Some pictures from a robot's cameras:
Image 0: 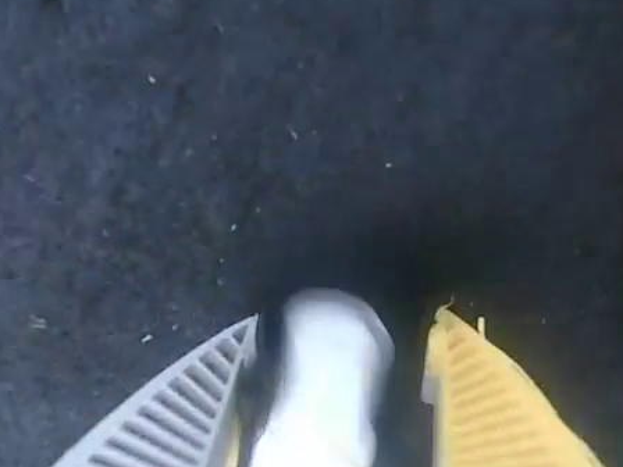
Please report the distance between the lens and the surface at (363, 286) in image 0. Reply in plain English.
It's about 12.7 cm away.
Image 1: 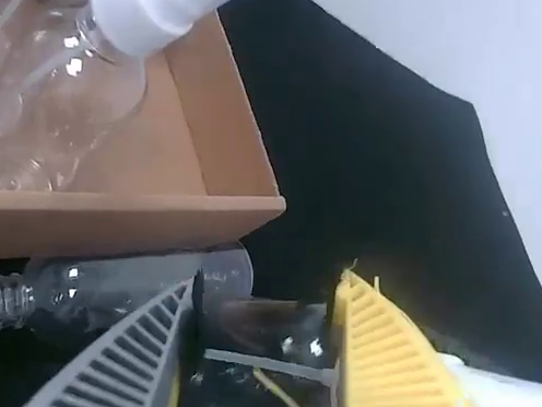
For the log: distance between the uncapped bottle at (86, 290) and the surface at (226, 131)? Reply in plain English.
That's roughly 12.0 cm.
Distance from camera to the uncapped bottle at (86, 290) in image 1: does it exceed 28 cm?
No
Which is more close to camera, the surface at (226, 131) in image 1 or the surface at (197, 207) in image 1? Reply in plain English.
It's the surface at (197, 207) in image 1.
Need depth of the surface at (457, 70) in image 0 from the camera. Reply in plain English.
Estimated at 10.9 cm.
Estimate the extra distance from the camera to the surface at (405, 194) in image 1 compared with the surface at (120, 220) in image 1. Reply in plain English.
27.1 cm behind.
